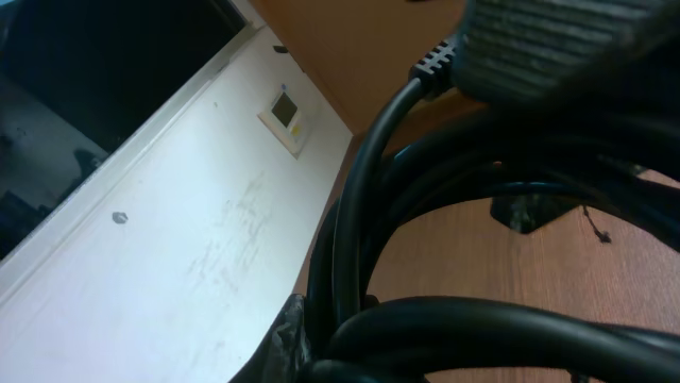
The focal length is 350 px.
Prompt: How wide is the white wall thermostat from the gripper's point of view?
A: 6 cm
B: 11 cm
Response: B

